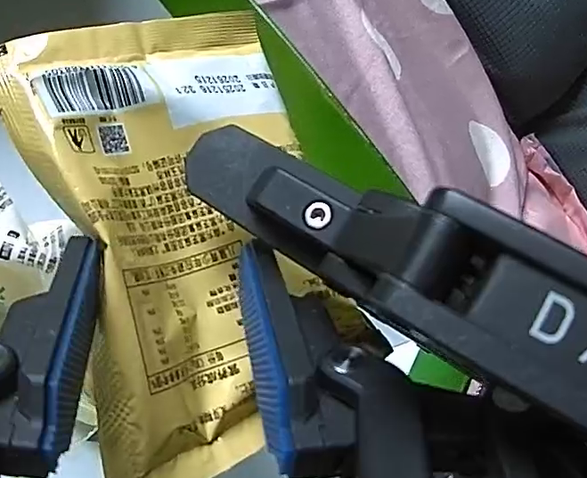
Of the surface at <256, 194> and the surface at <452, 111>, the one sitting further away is the surface at <452, 111>.
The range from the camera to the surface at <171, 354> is 4.7 inches.
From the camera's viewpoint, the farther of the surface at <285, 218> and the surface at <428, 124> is the surface at <428, 124>.
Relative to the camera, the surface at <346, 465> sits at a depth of 2.9 inches.
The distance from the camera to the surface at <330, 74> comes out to 14.4 inches.
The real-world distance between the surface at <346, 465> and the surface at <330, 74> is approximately 12.9 inches.
